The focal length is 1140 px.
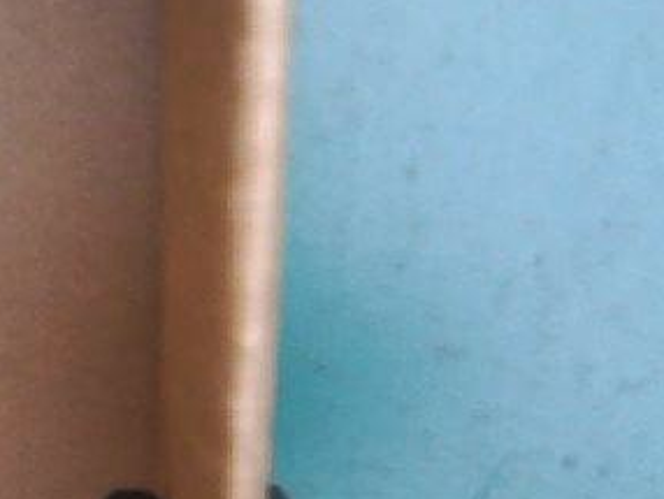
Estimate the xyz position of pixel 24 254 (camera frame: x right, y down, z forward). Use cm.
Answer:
(-4.5, 0.1, 16.4)

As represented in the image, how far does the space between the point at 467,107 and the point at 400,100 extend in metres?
0.01

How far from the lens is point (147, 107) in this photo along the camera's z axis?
165 millimetres

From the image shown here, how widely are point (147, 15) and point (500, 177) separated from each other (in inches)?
2.34

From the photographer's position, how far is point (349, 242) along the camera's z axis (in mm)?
179

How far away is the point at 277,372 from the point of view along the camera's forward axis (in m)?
0.18

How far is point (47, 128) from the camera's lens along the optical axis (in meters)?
0.16

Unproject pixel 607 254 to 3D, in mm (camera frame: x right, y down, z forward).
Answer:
(42, 1, 185)

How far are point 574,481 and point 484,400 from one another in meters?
0.02

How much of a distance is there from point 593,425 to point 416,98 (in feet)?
0.19

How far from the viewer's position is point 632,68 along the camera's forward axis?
18.3 centimetres

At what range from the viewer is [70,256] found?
16.6 cm

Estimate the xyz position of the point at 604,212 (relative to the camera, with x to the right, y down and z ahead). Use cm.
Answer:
(4.1, -0.6, 18.4)

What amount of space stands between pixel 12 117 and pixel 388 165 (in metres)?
0.06

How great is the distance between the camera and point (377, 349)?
0.18 meters

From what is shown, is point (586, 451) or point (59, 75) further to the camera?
point (586, 451)

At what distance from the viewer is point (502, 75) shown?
0.590 ft

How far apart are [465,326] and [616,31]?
5.0cm

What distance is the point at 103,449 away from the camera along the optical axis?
0.17m
